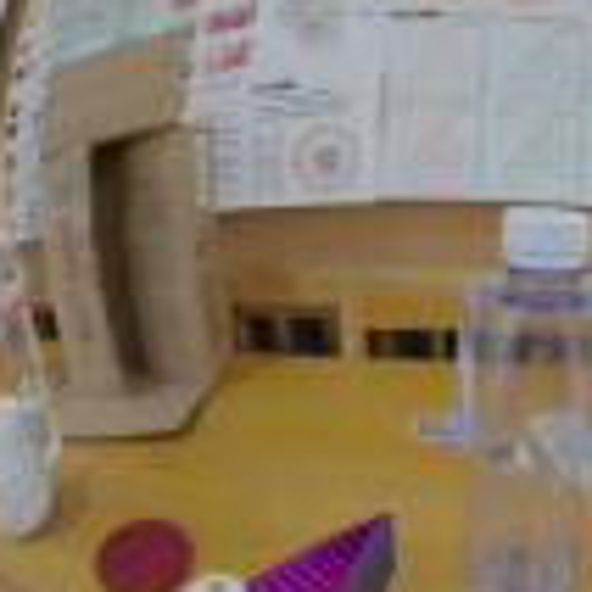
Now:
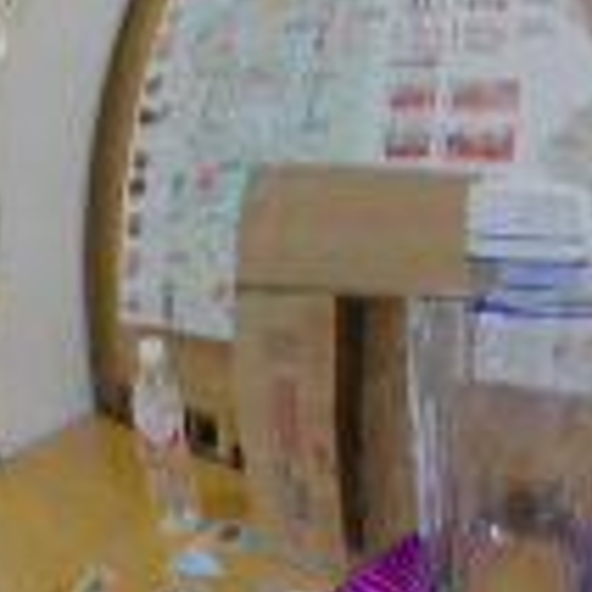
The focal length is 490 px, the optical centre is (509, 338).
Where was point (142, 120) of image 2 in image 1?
[16, 77]
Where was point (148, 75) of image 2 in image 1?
[21, 41]
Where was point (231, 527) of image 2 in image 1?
[62, 379]
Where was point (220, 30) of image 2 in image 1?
out of view
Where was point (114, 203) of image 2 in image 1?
out of view
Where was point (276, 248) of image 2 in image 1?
[62, 123]
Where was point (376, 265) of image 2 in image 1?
[118, 113]
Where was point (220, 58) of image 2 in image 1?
[67, 12]
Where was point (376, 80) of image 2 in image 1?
out of view
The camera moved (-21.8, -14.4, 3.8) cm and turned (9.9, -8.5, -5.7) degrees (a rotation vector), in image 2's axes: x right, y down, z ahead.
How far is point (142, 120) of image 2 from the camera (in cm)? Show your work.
Match in image 1: (16, 77)
Lens distortion: too large to triangulate
Depth by eye ≈ 58.3 cm
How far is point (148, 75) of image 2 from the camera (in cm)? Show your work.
Match in image 1: (21, 41)
Lens distortion: too large to triangulate
Depth by eye ≈ 56.7 cm
